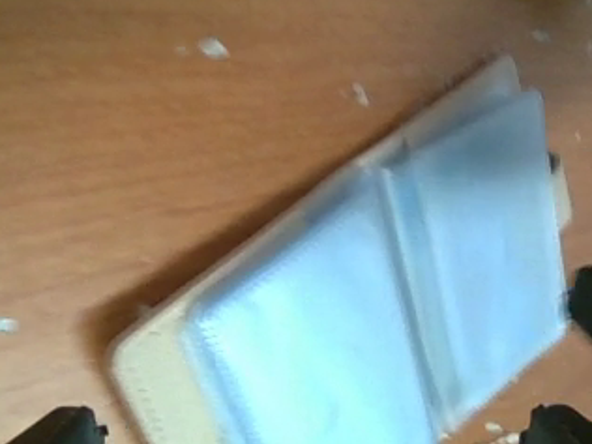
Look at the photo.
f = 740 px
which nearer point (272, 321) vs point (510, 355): Point (272, 321).
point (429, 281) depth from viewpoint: 0.214m.
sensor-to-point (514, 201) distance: 0.228m.
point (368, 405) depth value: 0.202m.
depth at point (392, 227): 0.200m.
